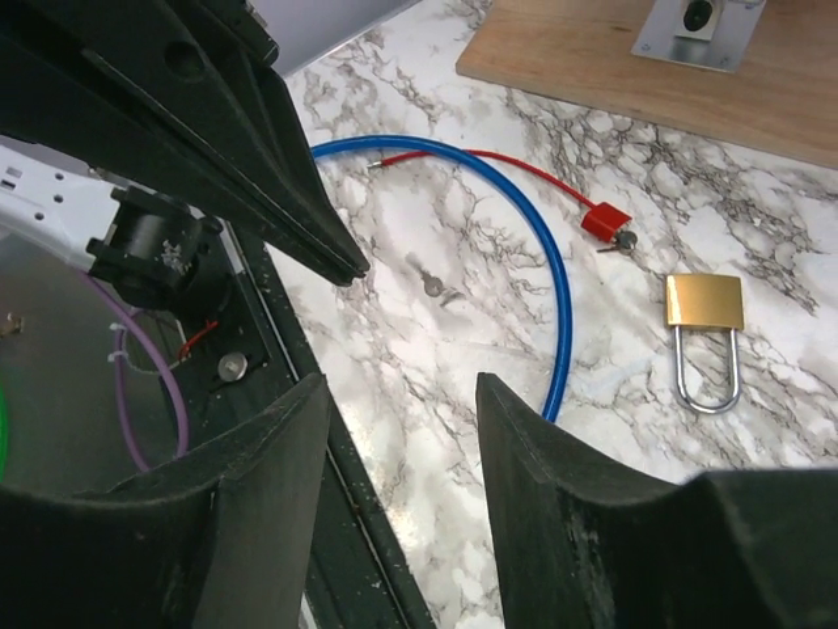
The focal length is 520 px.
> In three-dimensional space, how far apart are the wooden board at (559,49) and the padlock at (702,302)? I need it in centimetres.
31.3
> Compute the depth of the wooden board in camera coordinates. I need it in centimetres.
54.2
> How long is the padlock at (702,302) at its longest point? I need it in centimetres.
11.3
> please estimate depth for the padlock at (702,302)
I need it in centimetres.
41.1
